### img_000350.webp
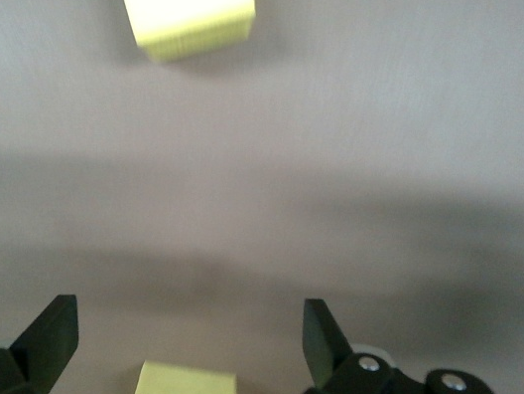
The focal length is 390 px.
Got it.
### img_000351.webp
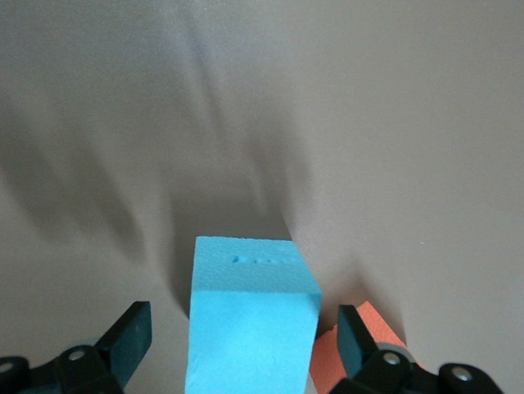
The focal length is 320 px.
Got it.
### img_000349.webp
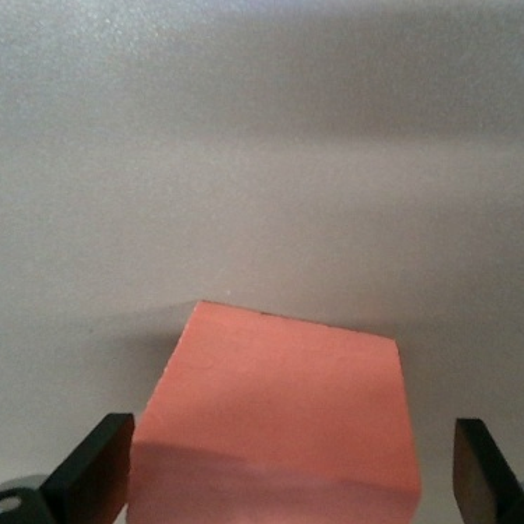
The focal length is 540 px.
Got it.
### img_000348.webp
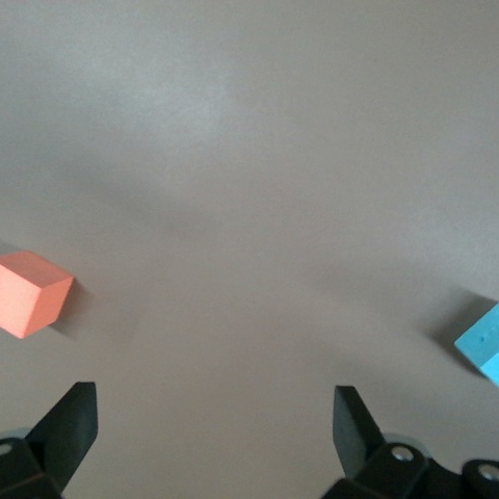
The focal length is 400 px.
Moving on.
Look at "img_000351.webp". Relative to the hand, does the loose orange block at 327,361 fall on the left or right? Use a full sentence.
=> The side of the gripper that the loose orange block at 327,361 is on is the right.
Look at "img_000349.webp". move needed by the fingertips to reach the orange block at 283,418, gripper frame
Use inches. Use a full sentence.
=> My fingers reach the orange block at 283,418 once I move 0.0 inches to the left, 1.0 inches up and 1.5 inches back.
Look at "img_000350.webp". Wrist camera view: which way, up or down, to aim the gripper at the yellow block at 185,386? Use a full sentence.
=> Aiming the end effector at the yellow block at 185,386 requires, in the camera image, a move down.
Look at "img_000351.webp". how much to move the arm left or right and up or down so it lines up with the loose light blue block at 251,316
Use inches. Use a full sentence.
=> Lining the jaws up with the loose light blue block at 251,316 requires a translation of 0.2 inches to the right and 0.5 inches up.
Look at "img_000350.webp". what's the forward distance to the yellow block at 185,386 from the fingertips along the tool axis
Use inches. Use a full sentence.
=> The forward offset of the yellow block at 185,386 from the gripper's fingertips along the tool axis is 3.0 inches.
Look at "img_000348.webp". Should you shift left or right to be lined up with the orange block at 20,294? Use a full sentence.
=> Aligning the TCP with the orange block at 20,294 requires a shift to the left.
